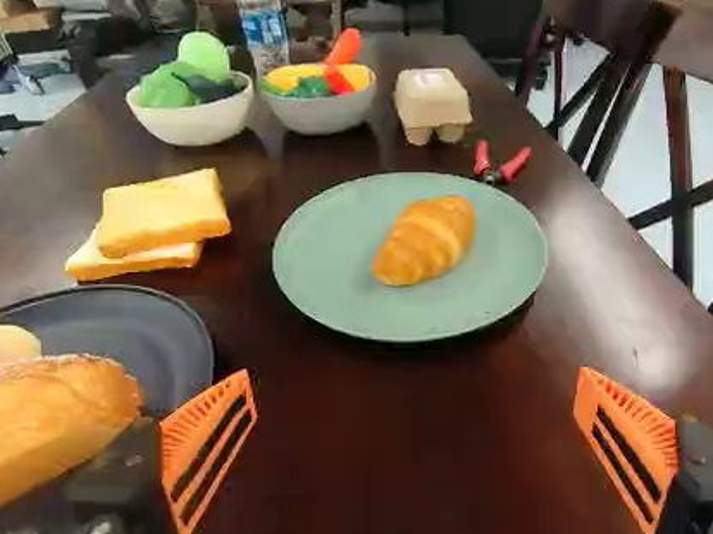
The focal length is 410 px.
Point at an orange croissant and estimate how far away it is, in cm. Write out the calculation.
Position in the image: (429, 236)
Endpoints: (395, 223), (459, 261)
Size in pixels = sqrt((459 - 395)**2 + (261 - 223)**2) = 74 px
Real size ~ 6.6 cm
Distance = focal length * real size / size in pixels = 410 * 6.6 / 74 = 36.6 cm
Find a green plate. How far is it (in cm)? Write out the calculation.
Position in the image: (326, 242)
Endpoints: (274, 257), (546, 257)
Size in pixels = 546 - 274 = 272 px
Real size ~ 24.6 cm
Distance = focal length * real size / size in pixels = 410 * 24.6 / 272 = 37.1 cm
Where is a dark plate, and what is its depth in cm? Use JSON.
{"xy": [174, 340], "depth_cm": 31.4}
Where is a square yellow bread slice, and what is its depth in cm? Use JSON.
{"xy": [169, 211], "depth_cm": 39.4}
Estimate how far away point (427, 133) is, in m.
0.568
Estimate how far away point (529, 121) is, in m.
0.637
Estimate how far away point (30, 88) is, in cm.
303.6
